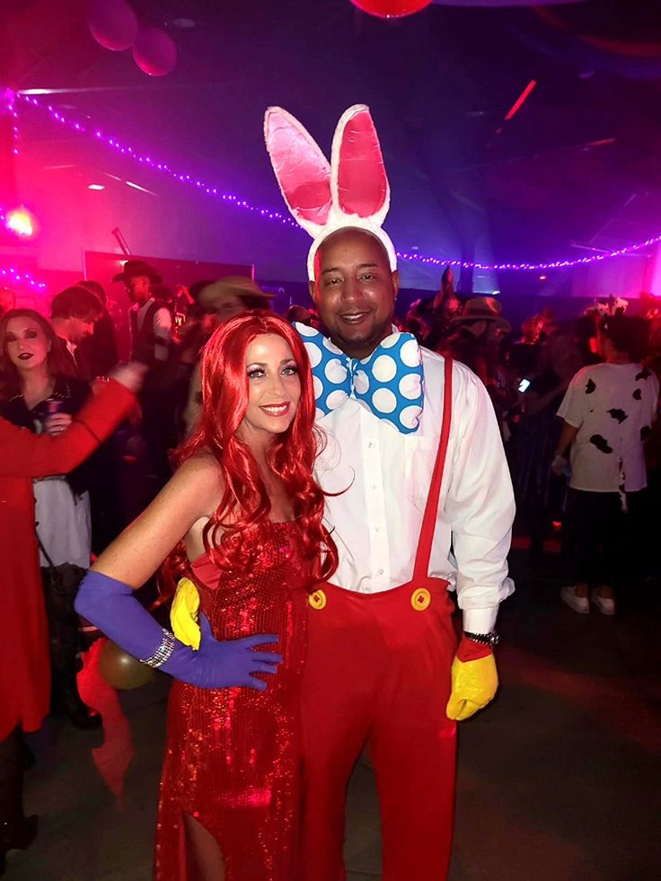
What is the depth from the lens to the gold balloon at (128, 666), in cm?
266.4
